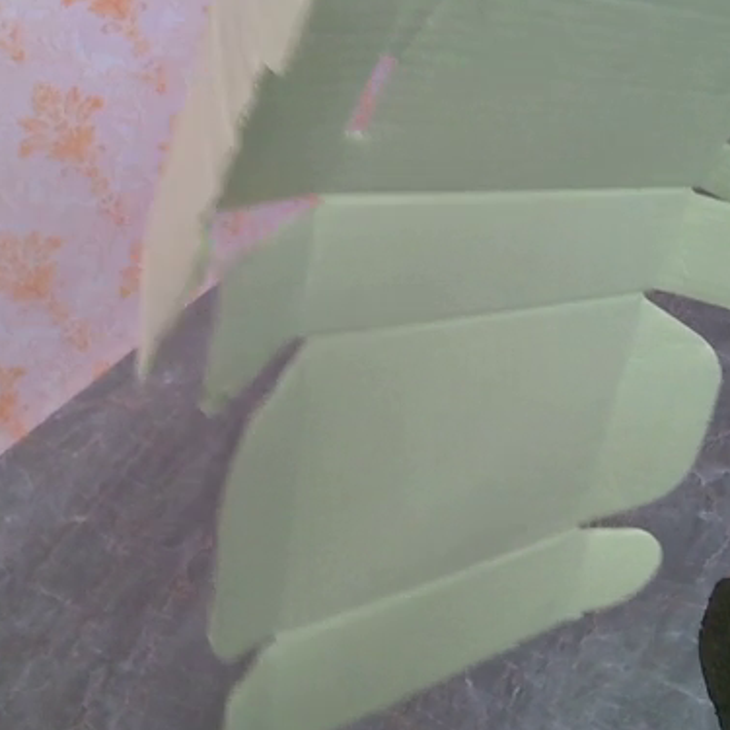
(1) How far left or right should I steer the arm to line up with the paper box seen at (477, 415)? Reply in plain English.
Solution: For the fingers to line up with the paper box seen at (477, 415), the hand should shift 4.3 cm to the right.
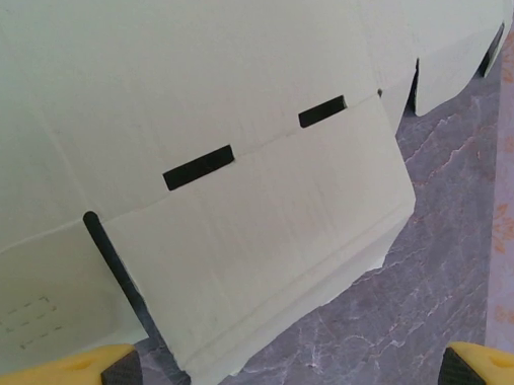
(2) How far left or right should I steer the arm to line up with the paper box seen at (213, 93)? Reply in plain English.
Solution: For the fingers to line up with the paper box seen at (213, 93), the hand should shift 1.9 cm to the left.
